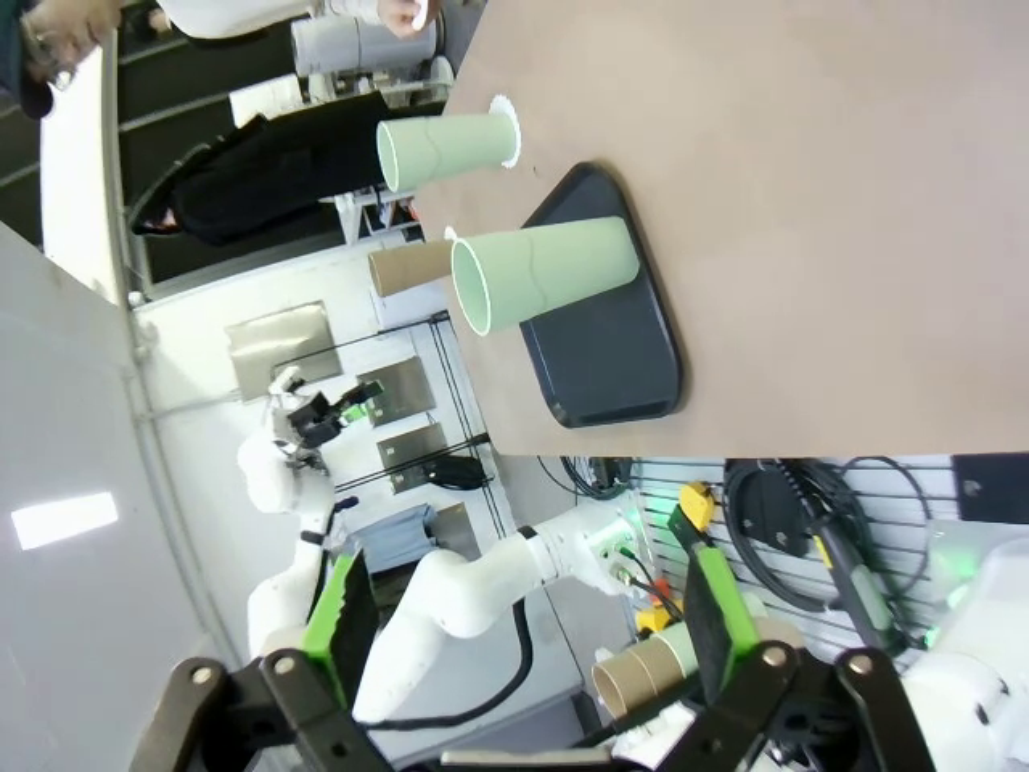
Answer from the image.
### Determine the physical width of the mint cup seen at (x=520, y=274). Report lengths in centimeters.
Approx. 7.2 cm.

